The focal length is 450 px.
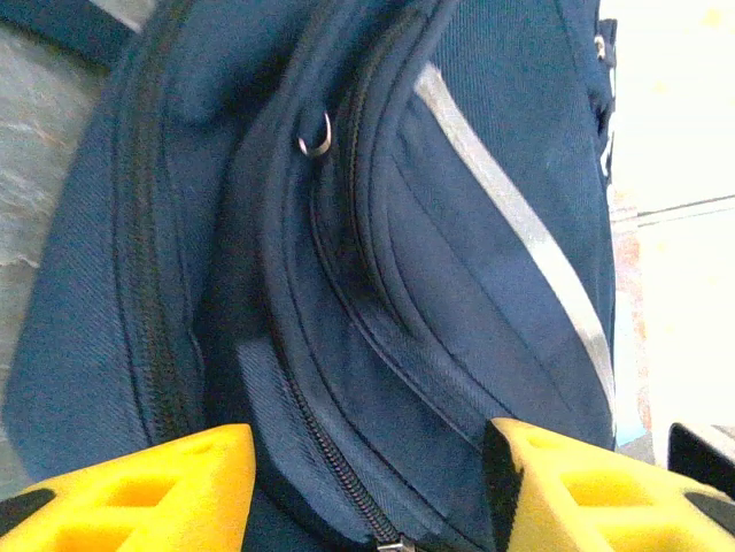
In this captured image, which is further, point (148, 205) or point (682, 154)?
point (682, 154)

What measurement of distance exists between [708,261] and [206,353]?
841mm

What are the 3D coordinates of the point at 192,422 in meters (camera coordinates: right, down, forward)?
(-0.040, 0.035, 0.107)

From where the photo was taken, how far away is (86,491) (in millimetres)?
67

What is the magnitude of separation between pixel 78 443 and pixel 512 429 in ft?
0.32

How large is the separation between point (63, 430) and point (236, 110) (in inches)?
3.51

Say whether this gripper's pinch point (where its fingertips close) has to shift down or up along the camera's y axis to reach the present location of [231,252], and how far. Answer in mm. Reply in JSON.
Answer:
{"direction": "up", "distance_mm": 41}

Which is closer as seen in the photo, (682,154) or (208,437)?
(208,437)

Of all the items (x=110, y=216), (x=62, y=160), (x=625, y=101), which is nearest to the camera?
(x=110, y=216)

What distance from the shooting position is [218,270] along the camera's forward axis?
0.11m

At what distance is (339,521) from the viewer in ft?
0.38

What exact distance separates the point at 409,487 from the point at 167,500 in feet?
0.26

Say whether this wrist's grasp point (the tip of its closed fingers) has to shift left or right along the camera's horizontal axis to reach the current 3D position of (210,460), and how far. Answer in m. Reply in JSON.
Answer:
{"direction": "left", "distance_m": 0.026}

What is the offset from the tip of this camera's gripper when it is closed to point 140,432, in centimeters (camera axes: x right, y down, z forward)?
(-5.2, 0.1, 0.9)

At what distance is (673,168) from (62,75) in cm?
79.2

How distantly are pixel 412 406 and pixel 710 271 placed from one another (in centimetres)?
78.4

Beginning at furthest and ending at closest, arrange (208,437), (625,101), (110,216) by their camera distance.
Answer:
(625,101) > (110,216) > (208,437)

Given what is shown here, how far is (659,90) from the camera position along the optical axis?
1.823 ft

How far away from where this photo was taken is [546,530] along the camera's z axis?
6.1 centimetres

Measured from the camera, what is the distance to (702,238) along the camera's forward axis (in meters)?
0.73

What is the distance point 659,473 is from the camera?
6.7 centimetres

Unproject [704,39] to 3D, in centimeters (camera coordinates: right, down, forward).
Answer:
(37.4, -25.9, 48.9)

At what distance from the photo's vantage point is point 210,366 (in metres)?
0.11

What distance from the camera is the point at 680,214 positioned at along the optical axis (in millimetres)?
750

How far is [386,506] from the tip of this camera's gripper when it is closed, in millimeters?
38

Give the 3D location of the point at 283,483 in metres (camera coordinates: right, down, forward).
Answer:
(-0.019, 0.050, 0.109)
